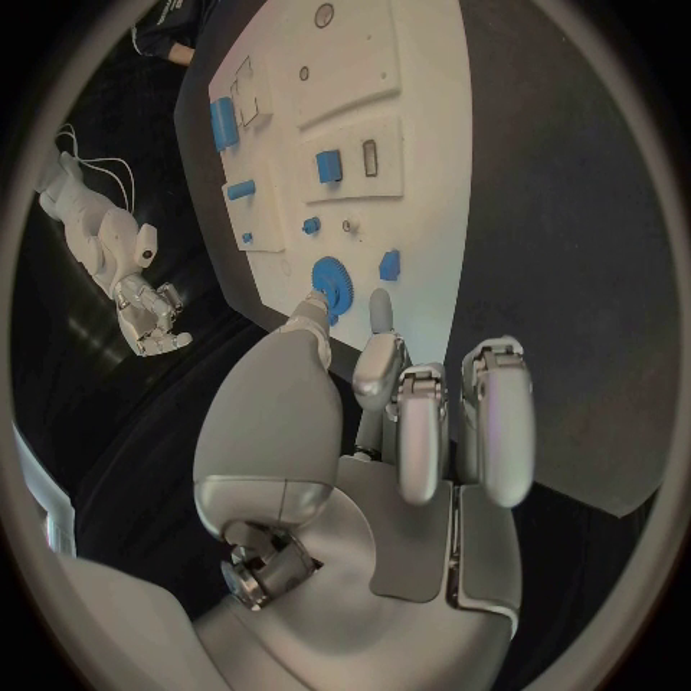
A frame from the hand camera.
depth offset the wheel at x=333, y=281 relative to the point at x=395, y=274 - 5.8 centimetres
direct distance the point at x=392, y=246–the wheel at x=333, y=281 - 8.1 centimetres
point-to-point distance the point at x=380, y=189–the point at x=184, y=454 - 91.6 centimetres
the point at x=449, y=190 depth (from camera) - 11.8 centimetres
the point at x=474, y=169 distance from lens - 9.9 centimetres
estimated 3D distance, the point at x=474, y=169 to the point at x=313, y=141 - 14.8 centimetres
the point at x=380, y=189 camera distance - 14.3 centimetres
